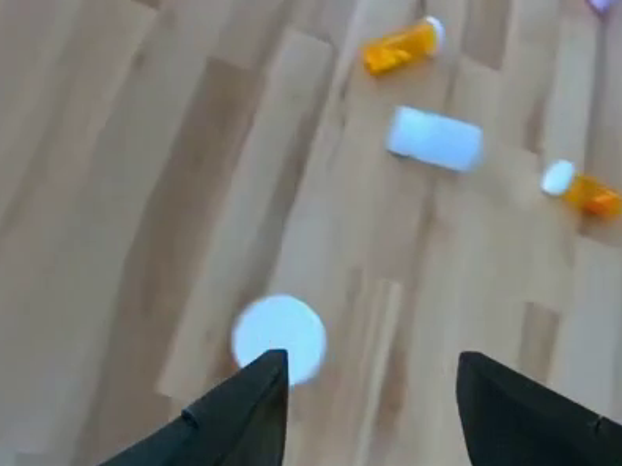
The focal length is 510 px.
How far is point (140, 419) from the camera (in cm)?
28.5
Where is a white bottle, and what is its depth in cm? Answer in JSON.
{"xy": [281, 334], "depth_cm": 25.3}
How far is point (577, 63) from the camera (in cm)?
45.5
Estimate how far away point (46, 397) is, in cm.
27.5
